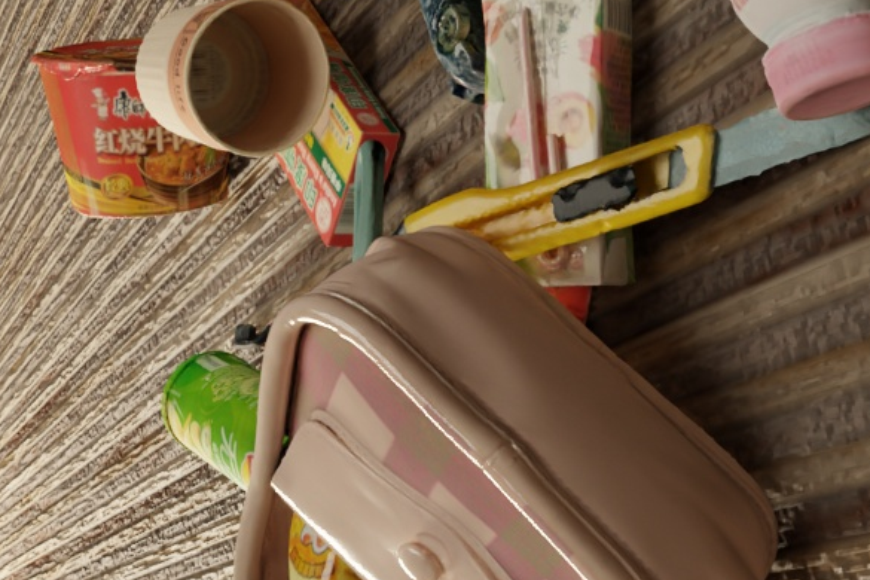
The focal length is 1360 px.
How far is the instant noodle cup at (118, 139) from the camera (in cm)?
93.4
